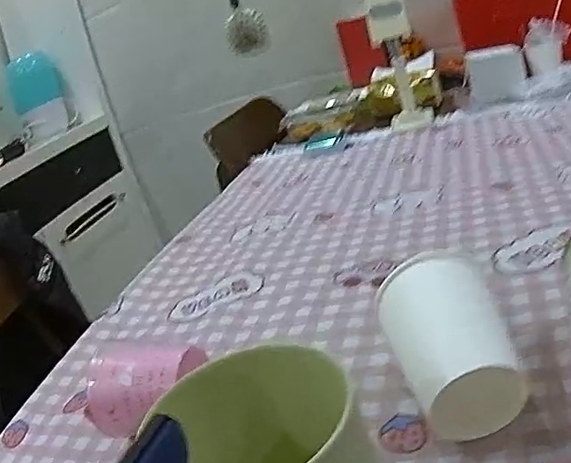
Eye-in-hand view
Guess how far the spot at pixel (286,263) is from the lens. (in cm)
52.6

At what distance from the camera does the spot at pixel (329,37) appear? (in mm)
1351

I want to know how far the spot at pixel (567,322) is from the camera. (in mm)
306

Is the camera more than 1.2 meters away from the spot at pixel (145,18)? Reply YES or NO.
YES

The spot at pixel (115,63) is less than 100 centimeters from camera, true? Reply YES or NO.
NO

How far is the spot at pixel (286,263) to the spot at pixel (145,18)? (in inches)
48.0

